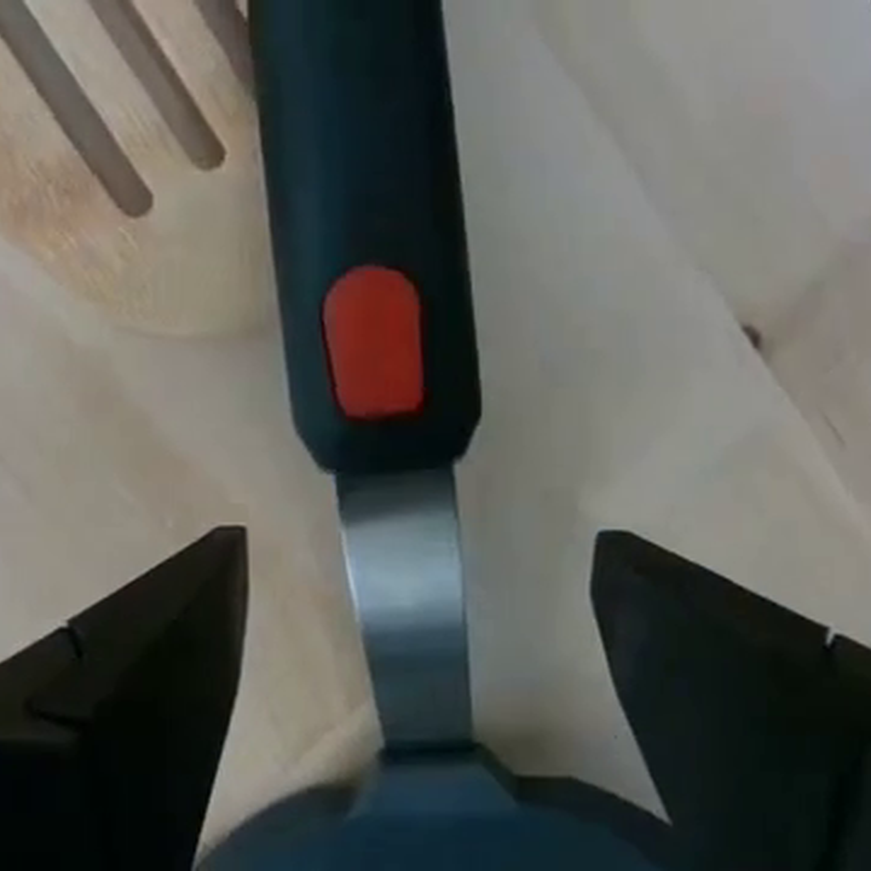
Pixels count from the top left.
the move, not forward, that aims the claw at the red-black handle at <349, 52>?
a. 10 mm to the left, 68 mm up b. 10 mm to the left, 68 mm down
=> a. 10 mm to the left, 68 mm up
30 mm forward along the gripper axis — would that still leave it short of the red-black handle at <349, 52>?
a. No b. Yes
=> a. No
